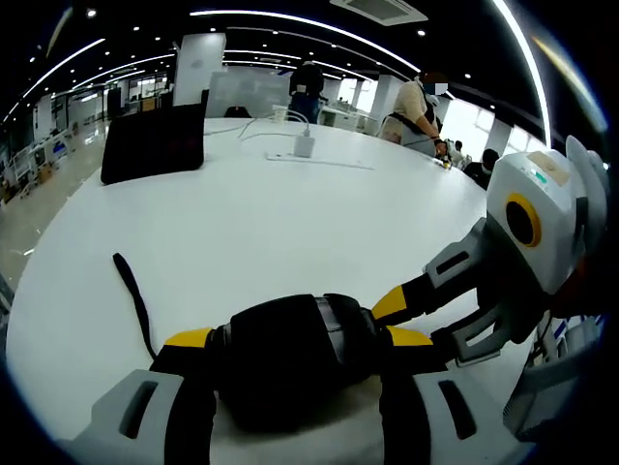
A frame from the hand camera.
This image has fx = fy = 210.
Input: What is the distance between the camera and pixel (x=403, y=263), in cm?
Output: 25 cm.
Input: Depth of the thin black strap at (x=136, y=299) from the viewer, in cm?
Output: 13 cm.
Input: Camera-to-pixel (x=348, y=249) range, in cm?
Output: 25 cm.
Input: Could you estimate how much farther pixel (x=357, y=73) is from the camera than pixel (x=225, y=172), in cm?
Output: 454 cm.
